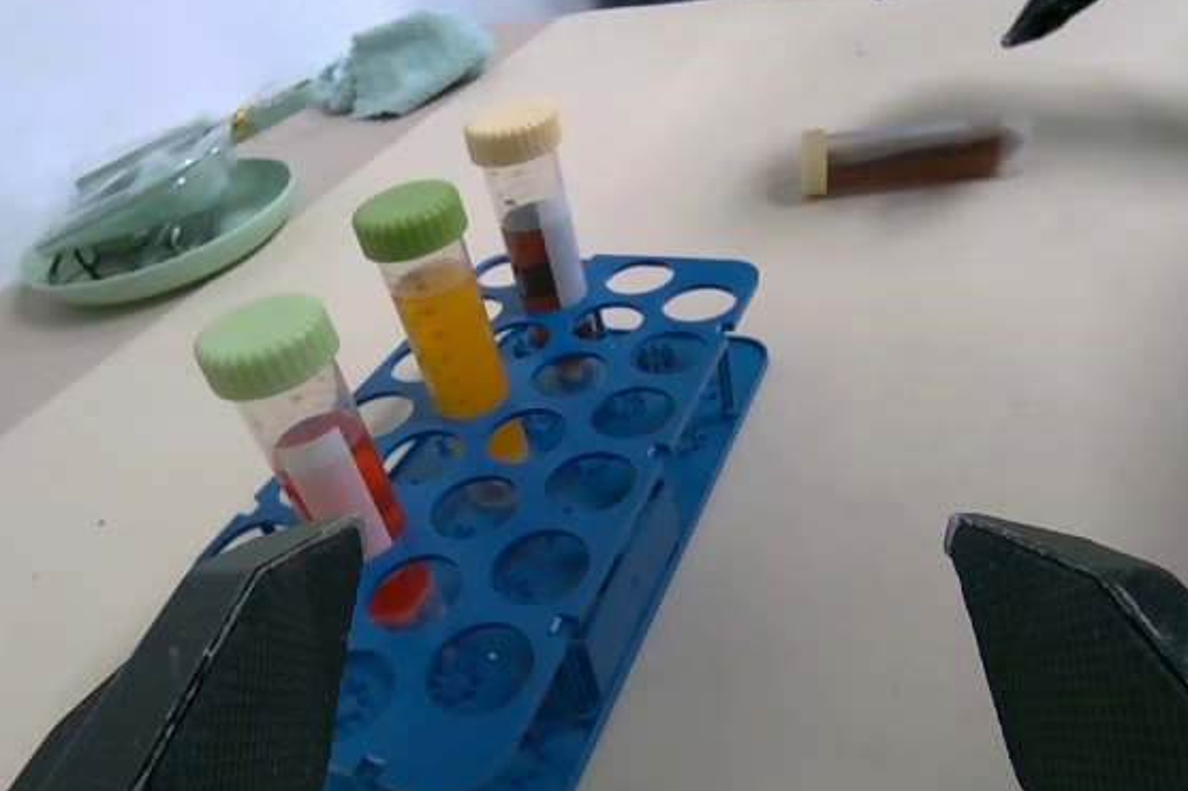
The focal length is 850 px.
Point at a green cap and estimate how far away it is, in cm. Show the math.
Position in the image: (276, 340)
Endpoints: (205, 377), (327, 316)
Size in pixels = sqrt((327 - 205)^2 + (377 - 316)^2) = 136 px
True size ≈ 3.2 cm
Distance = focal length * true size / size in pixels = 850 * 3.2 / 136 = 20.0 cm
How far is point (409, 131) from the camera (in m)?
0.702
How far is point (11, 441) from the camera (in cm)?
43.2
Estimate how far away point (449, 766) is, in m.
0.182
